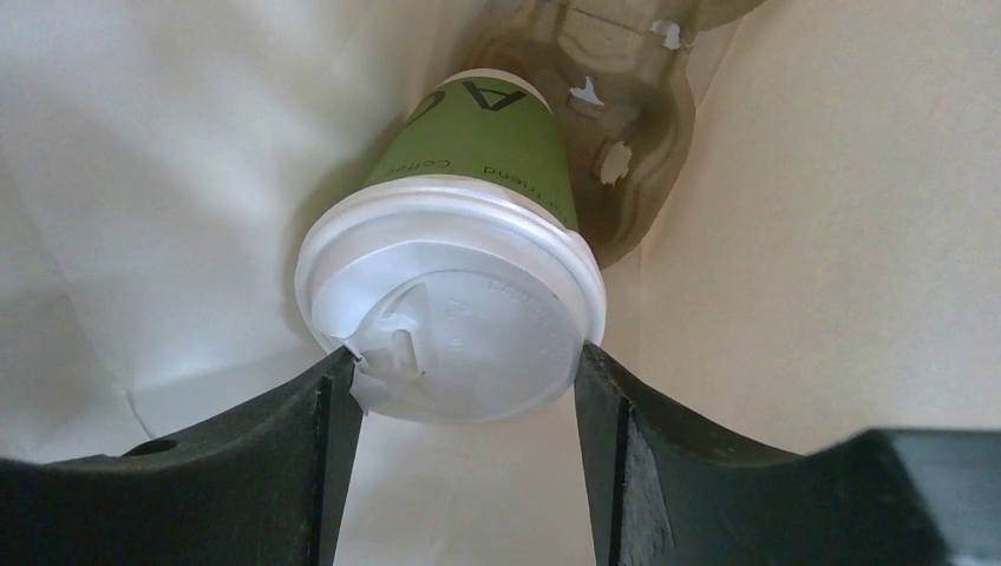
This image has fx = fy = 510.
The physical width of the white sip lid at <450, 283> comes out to 8.2 cm.
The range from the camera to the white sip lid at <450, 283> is 12.6 cm.
